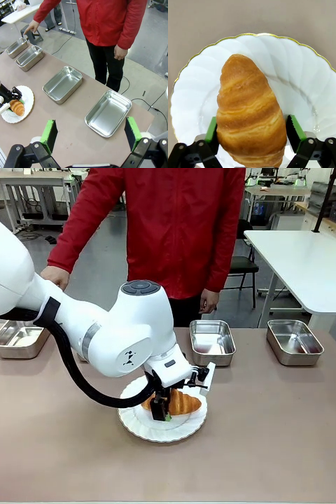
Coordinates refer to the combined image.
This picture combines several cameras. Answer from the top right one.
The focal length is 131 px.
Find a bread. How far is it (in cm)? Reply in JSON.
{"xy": [247, 105], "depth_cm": 10.0}
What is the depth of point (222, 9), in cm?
11.9
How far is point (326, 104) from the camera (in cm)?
12.1
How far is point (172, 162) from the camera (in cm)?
7.3
